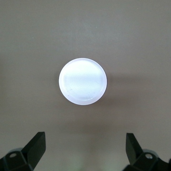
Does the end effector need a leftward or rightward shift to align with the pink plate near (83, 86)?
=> left
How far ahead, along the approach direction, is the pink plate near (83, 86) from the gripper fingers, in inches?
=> approx. 15.6 in
